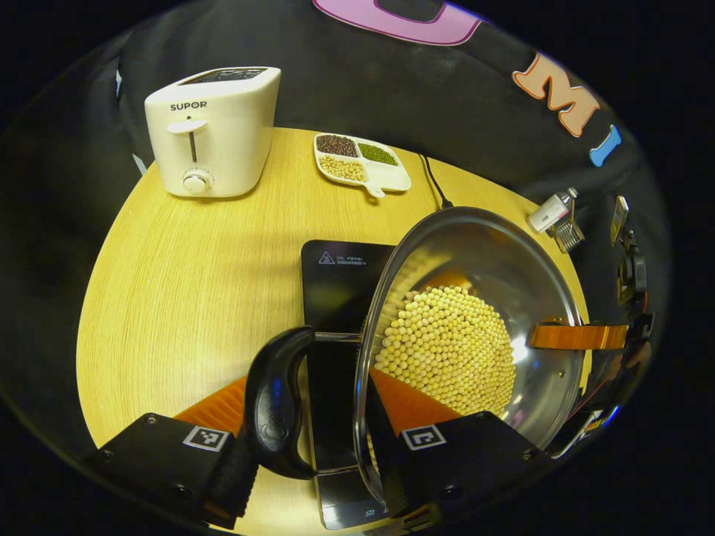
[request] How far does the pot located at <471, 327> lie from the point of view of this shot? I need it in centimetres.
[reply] The camera is 20.9 centimetres from the pot located at <471, 327>.
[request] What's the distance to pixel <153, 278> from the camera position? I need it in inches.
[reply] I'd say 6.6 inches.
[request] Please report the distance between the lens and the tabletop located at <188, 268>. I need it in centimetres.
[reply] About 18.7 centimetres.
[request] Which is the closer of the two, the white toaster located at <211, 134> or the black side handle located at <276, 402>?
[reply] It's the black side handle.
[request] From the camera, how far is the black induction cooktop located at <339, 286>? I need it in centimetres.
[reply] Estimated at 18.9 centimetres.
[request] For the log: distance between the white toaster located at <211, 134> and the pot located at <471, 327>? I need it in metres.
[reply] It's about 0.326 metres.
